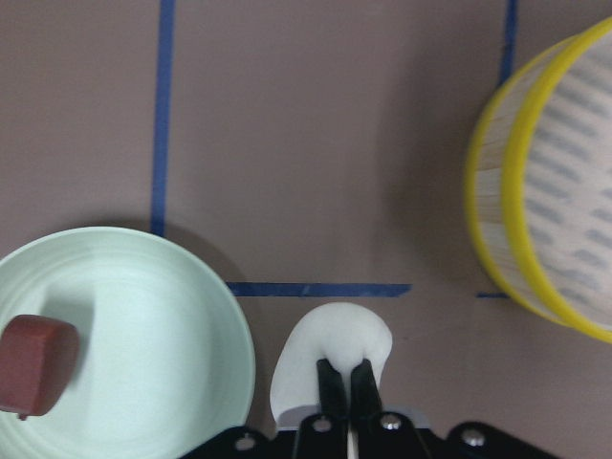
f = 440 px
- soft white domed bun position in the image: [331, 335]
- distance point [427, 78] to point [510, 280]: 155 mm
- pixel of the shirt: not in view
- estimated depth of point [244, 434]: 108 mm
